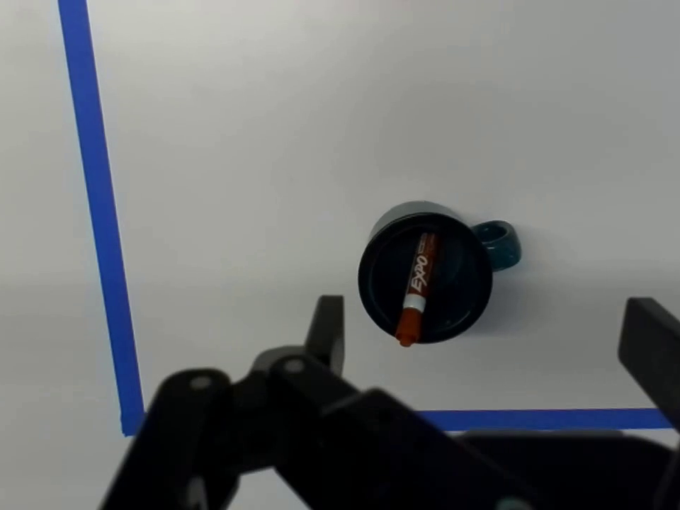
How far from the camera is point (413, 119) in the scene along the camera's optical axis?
17.59 inches

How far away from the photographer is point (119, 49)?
1.481 feet

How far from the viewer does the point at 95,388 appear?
1.785 ft

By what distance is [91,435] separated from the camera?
560 millimetres

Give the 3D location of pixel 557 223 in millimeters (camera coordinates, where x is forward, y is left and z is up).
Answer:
(461, -199, 29)

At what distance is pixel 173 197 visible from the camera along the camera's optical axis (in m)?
0.483

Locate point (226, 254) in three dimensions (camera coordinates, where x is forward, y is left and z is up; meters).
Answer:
(0.494, 0.105, 0.000)

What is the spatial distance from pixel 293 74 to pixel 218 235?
160 mm

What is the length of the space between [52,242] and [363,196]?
291mm

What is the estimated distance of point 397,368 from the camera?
1.685 ft

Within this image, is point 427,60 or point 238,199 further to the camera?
point 238,199

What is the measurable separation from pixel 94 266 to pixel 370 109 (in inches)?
11.64

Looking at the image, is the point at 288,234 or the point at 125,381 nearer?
the point at 288,234

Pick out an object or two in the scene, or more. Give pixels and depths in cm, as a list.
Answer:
- white tabletop (266,155): 46.6 cm

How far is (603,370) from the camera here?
497 mm

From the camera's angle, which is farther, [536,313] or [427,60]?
[536,313]

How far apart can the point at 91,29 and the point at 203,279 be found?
230 millimetres

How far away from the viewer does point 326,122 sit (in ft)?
1.488
